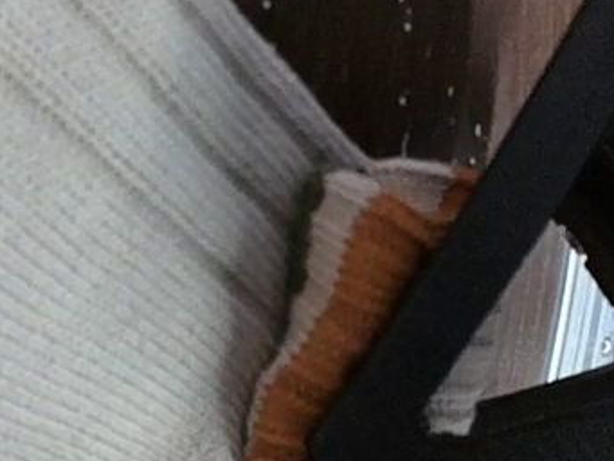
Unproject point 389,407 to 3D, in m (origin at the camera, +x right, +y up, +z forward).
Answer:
(0.010, -0.022, 0.072)

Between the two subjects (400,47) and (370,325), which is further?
(400,47)

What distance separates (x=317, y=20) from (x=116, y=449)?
6.9cm

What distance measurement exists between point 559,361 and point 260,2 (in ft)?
0.672

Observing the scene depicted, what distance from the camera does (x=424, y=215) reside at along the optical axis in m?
0.078

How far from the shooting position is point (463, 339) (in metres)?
0.070

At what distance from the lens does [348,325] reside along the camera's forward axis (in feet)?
0.256

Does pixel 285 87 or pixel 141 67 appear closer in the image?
pixel 141 67

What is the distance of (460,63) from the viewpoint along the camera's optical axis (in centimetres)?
13.2

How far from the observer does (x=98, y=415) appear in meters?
0.063

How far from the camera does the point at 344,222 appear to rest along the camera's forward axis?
0.264 feet

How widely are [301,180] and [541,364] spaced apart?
0.162 m

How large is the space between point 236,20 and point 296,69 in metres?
0.015

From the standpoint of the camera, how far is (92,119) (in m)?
0.061

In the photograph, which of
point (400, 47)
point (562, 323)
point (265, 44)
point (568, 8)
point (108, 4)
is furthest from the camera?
point (562, 323)

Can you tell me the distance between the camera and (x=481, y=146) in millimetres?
146

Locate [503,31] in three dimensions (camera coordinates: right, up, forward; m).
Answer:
(0.053, 0.054, 0.153)

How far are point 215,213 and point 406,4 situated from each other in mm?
64

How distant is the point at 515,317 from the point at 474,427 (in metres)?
0.120

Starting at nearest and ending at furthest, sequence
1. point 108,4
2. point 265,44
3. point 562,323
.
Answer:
point 108,4
point 265,44
point 562,323

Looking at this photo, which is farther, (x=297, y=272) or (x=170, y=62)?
(x=297, y=272)

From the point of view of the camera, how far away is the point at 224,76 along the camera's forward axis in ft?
0.250

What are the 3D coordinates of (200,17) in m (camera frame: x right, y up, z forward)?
(-0.013, 0.027, 0.072)
